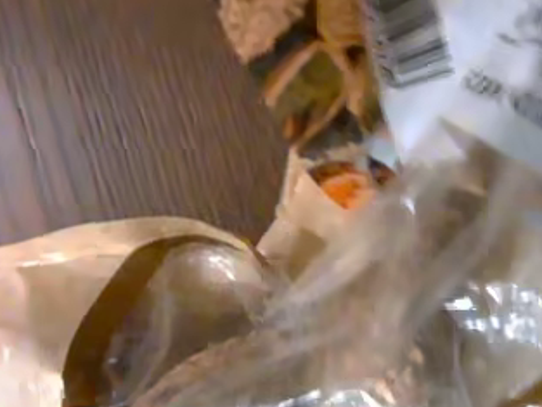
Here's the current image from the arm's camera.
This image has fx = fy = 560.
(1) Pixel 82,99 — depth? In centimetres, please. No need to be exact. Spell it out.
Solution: Fifteen centimetres.
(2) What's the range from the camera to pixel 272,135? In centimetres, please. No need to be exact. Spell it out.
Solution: Fourteen centimetres.
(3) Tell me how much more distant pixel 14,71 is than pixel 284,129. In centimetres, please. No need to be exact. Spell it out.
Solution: Two centimetres.
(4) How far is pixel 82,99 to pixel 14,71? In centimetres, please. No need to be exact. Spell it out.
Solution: Two centimetres.
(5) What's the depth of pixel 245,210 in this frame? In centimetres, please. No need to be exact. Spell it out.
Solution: Fourteen centimetres.
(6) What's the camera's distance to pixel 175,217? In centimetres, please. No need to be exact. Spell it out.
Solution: Fifteen centimetres.
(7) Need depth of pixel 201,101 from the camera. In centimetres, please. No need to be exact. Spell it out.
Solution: Fifteen centimetres.
